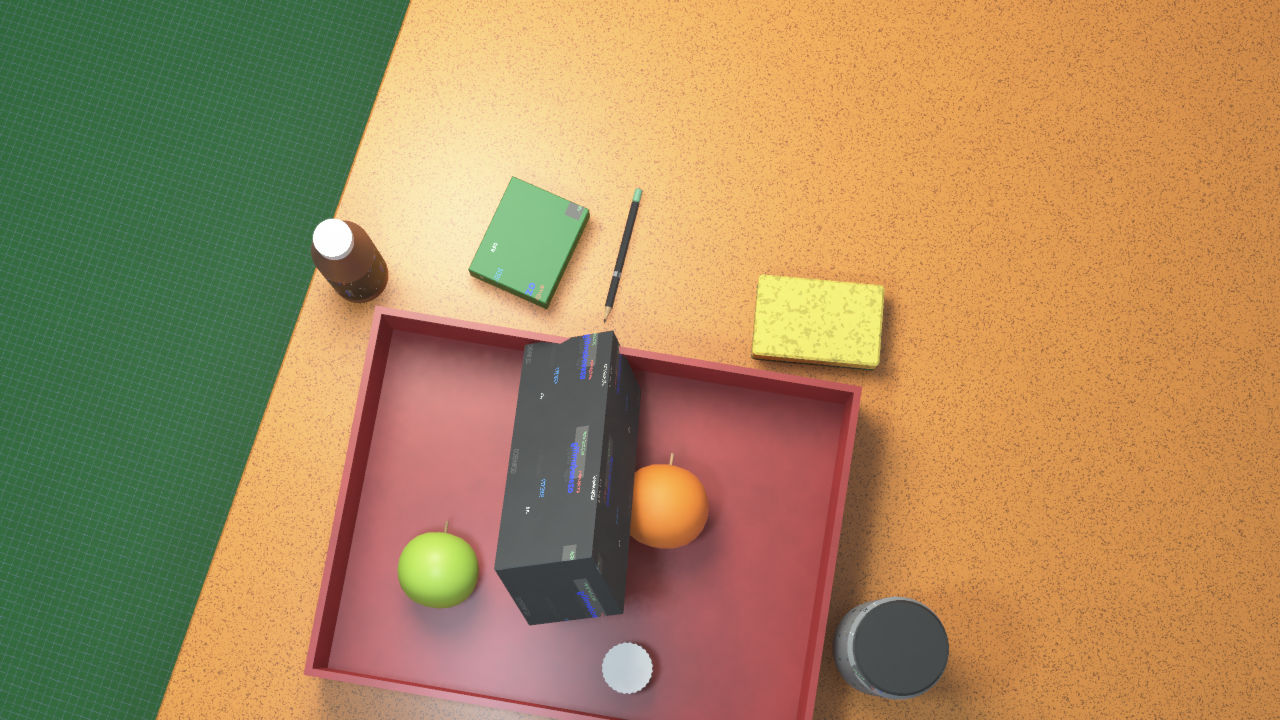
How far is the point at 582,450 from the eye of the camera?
4.544 ft

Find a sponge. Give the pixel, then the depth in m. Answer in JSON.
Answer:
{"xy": [818, 322], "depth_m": 1.520}

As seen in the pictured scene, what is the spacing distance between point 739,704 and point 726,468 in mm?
195

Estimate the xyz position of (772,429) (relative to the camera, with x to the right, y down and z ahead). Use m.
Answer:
(0.112, 0.059, 1.531)

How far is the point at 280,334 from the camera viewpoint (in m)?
2.343

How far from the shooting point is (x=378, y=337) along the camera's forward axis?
1.479 meters

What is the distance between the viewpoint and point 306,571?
1.515 metres

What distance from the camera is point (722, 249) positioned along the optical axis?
1.559 metres

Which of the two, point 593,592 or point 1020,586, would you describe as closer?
point 593,592

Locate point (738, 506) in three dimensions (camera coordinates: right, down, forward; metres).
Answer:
(0.083, 0.123, 1.521)

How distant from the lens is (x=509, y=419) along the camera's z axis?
60.34 inches

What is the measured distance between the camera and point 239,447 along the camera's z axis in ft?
7.612

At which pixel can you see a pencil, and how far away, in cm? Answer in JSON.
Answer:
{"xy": [622, 252], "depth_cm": 155.2}

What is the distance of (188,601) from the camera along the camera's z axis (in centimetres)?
228.9

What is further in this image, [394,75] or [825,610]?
[394,75]

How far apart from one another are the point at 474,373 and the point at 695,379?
7.38 inches

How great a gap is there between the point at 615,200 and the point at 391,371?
24.2cm

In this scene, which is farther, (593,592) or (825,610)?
(825,610)

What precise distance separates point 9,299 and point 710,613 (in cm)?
125.0
